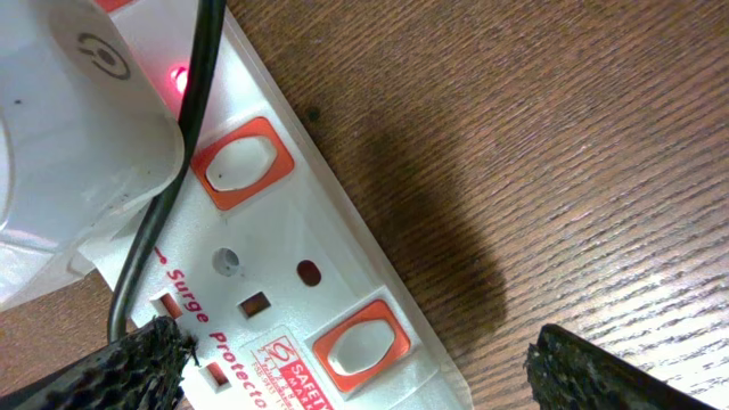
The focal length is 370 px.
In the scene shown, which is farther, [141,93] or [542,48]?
[542,48]

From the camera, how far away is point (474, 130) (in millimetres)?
104

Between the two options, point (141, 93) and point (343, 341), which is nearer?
point (141, 93)

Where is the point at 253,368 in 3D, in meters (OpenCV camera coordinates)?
(-0.028, 0.043, 0.096)

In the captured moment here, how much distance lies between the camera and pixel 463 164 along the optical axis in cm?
10.6

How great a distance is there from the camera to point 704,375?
0.10 metres

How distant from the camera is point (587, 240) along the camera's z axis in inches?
4.07

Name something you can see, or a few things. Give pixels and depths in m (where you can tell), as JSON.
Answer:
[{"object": "orange switch", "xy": [363, 341], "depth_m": 0.092}, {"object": "black cable", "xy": [187, 148]}, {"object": "white adapter", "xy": [68, 125], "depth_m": 0.058}, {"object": "red light", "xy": [180, 79]}]

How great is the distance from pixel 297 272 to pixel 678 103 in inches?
4.19

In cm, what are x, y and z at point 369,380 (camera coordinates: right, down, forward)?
(0.2, 4.4, 9.2)

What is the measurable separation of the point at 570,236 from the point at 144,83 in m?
0.11

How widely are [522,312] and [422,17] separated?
0.09m

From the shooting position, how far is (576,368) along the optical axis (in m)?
0.08

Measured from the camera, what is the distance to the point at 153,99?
0.07m

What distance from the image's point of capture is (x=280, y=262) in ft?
0.30

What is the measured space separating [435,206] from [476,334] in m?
0.04

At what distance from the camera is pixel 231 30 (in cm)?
9.4

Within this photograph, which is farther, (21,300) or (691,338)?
(691,338)
